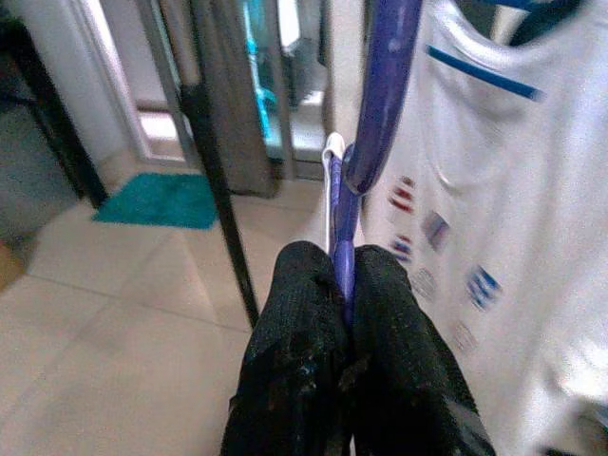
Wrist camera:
checking depth order, the point at <488, 274> or the point at <433, 222> nearer the camera? Answer: point at <488, 274>
How far apart, point to point, are the point at <541, 59> and the point at <488, 274> in centimeters? Leave out the unit. Answer: 18.5
What's farther from the viewpoint: the point at <446, 39> or the point at <401, 104>? Answer: point at <446, 39>
